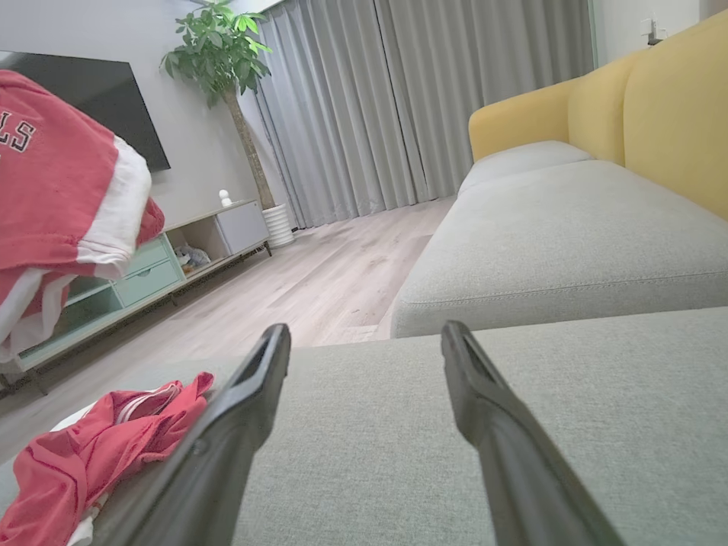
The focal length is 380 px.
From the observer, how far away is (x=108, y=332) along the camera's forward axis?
2286mm

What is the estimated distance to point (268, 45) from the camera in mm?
3525

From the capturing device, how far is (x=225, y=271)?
3.04m

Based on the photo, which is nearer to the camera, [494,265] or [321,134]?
[494,265]

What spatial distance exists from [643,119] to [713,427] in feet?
3.84

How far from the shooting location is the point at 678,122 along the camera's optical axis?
32.94 inches

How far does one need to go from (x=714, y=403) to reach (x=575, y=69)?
337.2 cm

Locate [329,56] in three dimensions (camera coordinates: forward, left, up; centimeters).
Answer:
(340.9, 29.9, 188.0)

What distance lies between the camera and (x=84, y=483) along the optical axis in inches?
10.96

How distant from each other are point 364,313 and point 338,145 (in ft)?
8.41

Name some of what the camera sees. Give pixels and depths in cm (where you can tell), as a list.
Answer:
- TV cabinet [125,282]
- potted plant [220,45]: 283.1 cm
- garment [24,191]: 20.3 cm

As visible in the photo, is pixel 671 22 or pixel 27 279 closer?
pixel 27 279

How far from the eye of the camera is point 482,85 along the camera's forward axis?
10.232 ft

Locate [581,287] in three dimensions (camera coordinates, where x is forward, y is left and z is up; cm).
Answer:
(53.8, -31.1, -2.2)

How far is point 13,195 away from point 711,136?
994 mm

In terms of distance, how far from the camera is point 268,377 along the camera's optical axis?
0.270 feet

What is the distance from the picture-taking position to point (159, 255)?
2.19 metres

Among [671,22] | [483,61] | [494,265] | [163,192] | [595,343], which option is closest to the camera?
[595,343]
